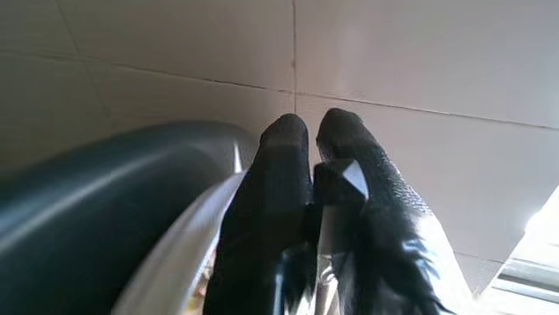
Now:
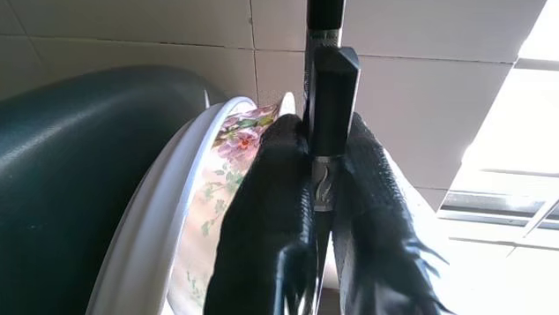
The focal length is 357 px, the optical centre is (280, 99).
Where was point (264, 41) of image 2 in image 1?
[306, 85]
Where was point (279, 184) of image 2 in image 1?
on the gripper
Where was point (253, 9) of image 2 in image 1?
[296, 53]
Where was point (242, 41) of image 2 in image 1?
[284, 84]
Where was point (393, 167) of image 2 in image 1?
on the gripper
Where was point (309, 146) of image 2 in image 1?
on the gripper
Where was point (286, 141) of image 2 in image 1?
on the gripper
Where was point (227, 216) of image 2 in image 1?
on the gripper
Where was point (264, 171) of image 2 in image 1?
on the gripper
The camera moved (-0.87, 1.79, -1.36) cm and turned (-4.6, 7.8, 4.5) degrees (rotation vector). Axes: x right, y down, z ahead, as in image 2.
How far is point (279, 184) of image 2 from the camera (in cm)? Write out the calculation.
Same point in image 1: it moves with the camera, so can't triangulate
Estimated depth ≈ 6.5 cm
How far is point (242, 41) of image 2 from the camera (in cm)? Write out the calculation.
Same point in image 1: (284, 84)
Lens distortion: small
With the camera's turn undone = (284, 84) rotated by (4.6, -7.8, -4.5) degrees = (233, 57)
Disparity in y = 57 − 41 = 16 px
Pixels from centre = 57 − 99 = -42 px
Depth = (focal length × move down − pixels from centre × move ahead) / disparity = (357 × 1.79 − (-42) × (-1.36)) / 16 = (639.03 − 57.12) / 16 = 581.91 / 16 = 36.4 cm
